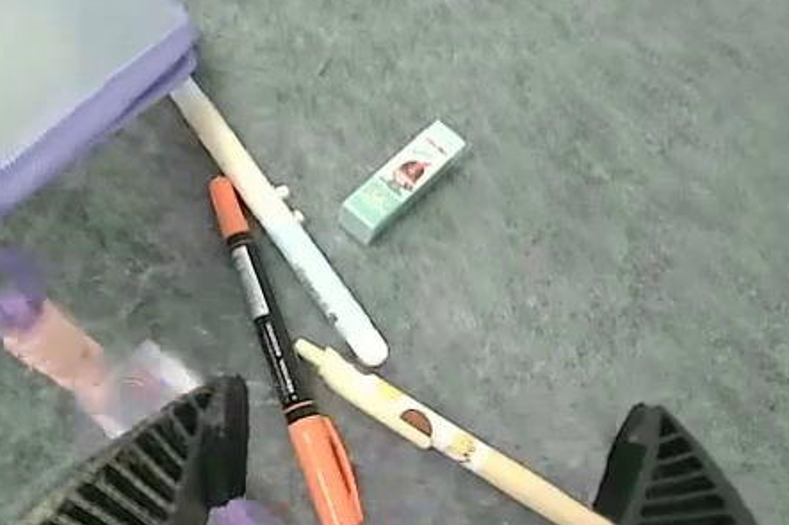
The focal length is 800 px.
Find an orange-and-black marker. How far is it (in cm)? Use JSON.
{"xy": [321, 451], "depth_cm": 27.4}
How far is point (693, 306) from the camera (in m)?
0.33
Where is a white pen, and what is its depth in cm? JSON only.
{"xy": [292, 241], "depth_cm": 31.1}
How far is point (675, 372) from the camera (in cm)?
31.7
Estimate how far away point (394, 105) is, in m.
0.36
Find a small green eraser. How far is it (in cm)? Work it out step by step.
Position in the image: (406, 175)
Endpoints: (385, 164), (416, 198)
Span in the image = sqrt((416 - 385)^2 + (198 - 164)^2) = 46 px
Actual span ≈ 2.0 cm
Depth = focal length * actual span / span in the image = 800 * 2.0 / 46 = 34.8 cm
